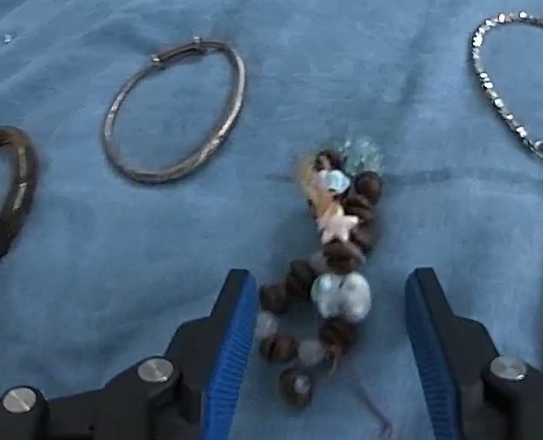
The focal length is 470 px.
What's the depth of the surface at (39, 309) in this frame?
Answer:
17.6 centimeters
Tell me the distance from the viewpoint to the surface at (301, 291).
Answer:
13.5 centimeters
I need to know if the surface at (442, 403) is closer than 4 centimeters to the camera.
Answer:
Nope
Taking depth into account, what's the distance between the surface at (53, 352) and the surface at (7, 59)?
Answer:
20.2 centimeters
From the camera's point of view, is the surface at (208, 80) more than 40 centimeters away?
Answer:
Nope
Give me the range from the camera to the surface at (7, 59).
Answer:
26.1 centimeters
